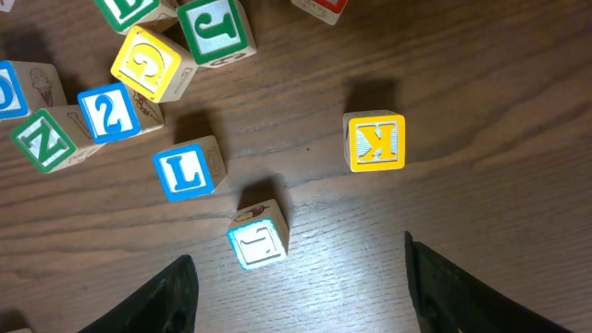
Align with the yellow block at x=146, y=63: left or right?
left
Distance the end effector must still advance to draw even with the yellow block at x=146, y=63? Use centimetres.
9.4 cm
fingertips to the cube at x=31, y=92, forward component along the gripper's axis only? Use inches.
3.9 in
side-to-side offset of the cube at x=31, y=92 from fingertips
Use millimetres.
left 151 mm
